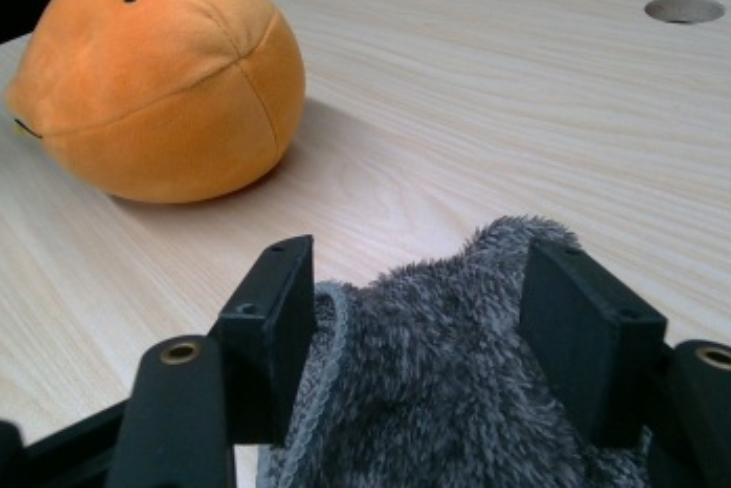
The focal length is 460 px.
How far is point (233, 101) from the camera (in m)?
0.196
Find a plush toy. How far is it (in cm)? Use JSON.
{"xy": [153, 93], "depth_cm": 18.6}
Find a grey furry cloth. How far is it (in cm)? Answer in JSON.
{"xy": [428, 409], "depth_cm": 9.9}
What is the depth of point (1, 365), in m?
0.189
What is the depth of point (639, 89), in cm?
25.5
